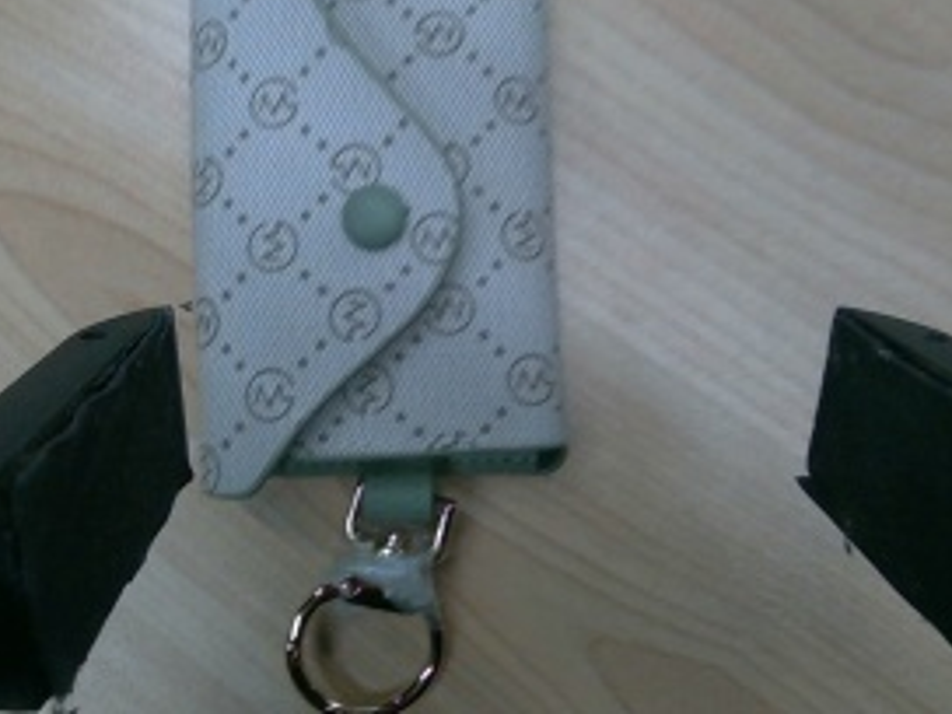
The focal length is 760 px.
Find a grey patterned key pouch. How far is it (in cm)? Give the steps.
Location: (376, 306)
Edge pixels: (197, 298), (550, 281)
Span in pixels = √((550 − 197)² + (298 − 281)²) = 353 px
Actual span ≈ 5.9 cm
Depth = focal length × actual span / span in pixels = 760 × 5.9 / 353 = 12.7 cm
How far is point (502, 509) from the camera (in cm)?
14.3
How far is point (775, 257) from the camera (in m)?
0.15
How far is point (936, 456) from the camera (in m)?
0.07
